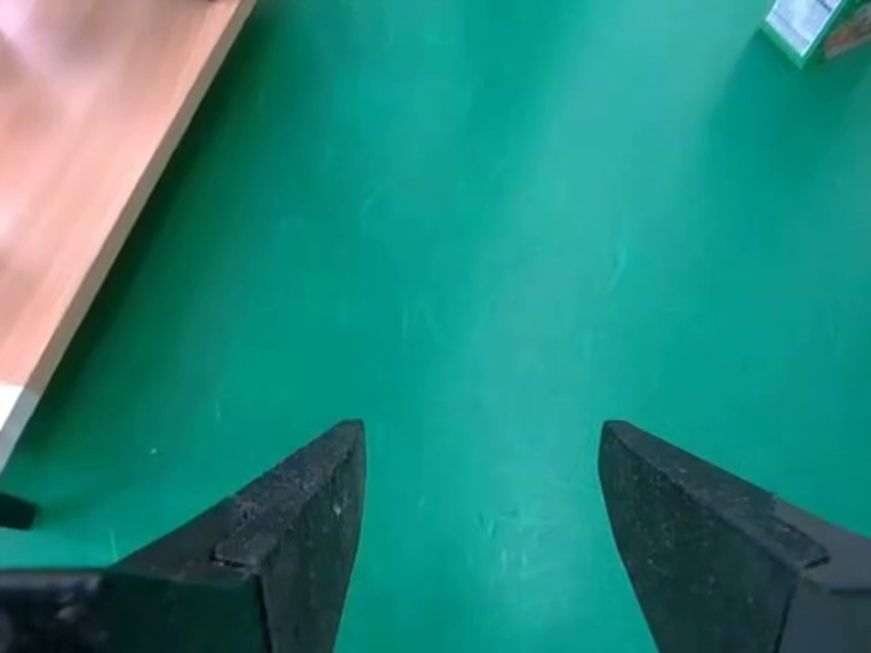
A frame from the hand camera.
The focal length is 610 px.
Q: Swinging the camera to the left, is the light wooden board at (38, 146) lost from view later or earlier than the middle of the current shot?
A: Later.
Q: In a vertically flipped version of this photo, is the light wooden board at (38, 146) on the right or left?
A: Left.
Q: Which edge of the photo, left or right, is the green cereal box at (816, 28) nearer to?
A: Right.
